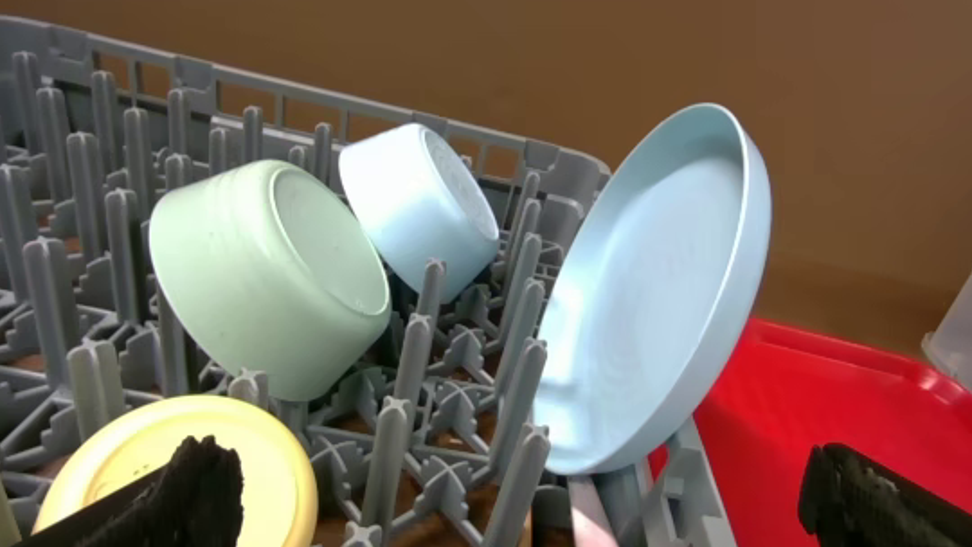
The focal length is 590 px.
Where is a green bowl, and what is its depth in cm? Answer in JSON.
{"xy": [267, 277], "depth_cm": 22.9}
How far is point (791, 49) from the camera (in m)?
0.566
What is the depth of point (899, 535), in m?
0.073
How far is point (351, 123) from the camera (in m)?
0.489
